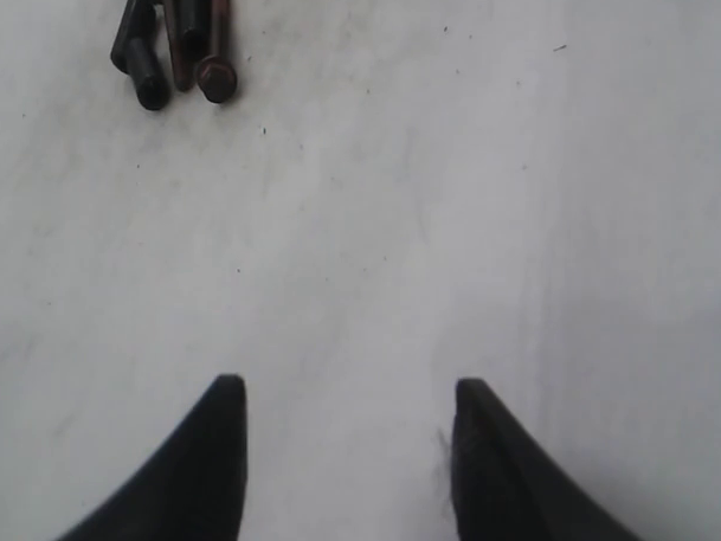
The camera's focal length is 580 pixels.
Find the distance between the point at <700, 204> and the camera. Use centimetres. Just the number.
17.0
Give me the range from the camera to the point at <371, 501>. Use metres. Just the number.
0.174
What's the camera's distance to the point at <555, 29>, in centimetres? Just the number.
20.5
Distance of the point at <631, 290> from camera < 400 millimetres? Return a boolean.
True
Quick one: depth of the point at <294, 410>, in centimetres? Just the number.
18.7
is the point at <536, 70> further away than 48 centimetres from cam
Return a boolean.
False
